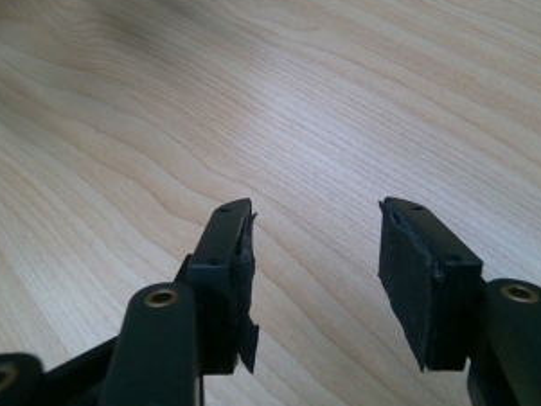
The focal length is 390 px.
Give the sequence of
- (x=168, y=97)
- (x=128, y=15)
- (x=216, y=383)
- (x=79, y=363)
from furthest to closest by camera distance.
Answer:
(x=128, y=15) → (x=168, y=97) → (x=216, y=383) → (x=79, y=363)

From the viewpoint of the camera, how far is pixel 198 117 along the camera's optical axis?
20.6 cm

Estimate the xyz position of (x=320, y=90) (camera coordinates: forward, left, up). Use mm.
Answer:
(198, -26, 57)

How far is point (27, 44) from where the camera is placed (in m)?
0.262

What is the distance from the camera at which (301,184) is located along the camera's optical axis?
0.177m

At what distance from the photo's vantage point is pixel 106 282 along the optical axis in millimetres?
174

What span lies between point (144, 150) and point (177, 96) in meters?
0.036

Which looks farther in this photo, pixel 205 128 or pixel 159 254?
pixel 205 128

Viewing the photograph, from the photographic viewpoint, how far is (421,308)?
0.076 m

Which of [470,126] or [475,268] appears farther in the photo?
[470,126]

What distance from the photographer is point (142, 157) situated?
0.660 feet

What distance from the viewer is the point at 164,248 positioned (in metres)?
0.176

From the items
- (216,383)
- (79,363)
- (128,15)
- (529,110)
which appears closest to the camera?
(79,363)

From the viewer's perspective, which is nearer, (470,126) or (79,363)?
(79,363)

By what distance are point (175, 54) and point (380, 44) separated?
0.382 feet

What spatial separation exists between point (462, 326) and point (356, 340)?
3.09 inches

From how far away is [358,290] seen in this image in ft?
0.500

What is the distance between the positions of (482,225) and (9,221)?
22.0cm

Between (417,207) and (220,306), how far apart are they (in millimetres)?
52

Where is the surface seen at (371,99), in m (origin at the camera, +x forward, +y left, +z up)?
(0.190, -0.050, 0.051)

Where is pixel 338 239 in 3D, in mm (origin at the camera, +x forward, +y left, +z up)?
(163, -29, -15)

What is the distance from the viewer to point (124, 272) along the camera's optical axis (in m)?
0.174

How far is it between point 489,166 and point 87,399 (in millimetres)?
167
